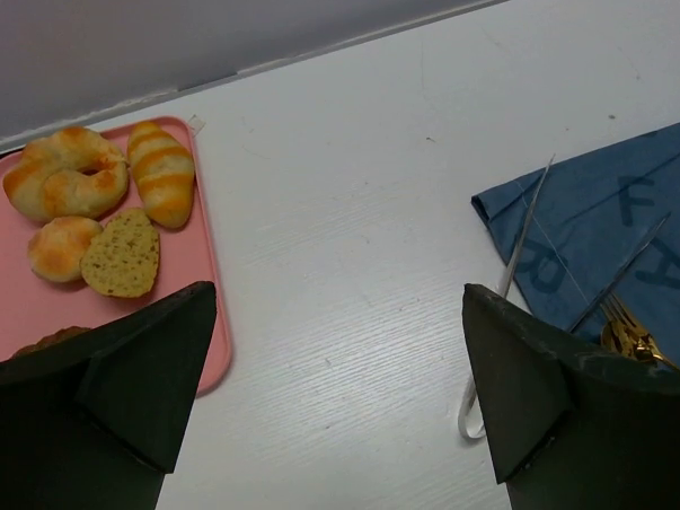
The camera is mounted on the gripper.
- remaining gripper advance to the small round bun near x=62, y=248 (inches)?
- approximately 6.3 in
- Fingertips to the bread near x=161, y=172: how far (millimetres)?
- approximately 345 mm
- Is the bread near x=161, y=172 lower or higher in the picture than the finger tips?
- higher
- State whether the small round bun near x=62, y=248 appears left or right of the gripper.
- left
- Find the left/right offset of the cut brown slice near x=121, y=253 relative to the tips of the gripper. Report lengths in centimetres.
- 20.6 cm to the left
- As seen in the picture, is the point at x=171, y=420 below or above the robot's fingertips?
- below
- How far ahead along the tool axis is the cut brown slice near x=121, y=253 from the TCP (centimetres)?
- approximately 16.3 cm
